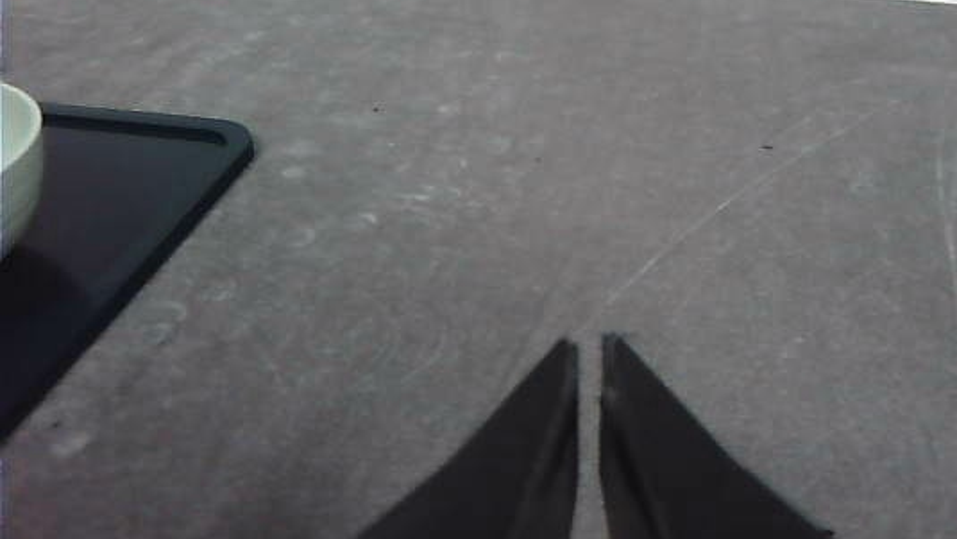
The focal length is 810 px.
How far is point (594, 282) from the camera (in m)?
0.34
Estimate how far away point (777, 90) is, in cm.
52.7
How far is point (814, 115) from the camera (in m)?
0.50
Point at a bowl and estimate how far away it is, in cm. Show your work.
Location: (22, 126)
Endpoints: (21, 90), (21, 235)
Span in the image = 235 - 90 = 145 px
Real span ≈ 5.9 cm
Depth = focal length * real span / span in the image = 810 * 5.9 / 145 = 33.0 cm
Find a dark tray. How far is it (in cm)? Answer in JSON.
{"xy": [133, 179], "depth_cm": 38.1}
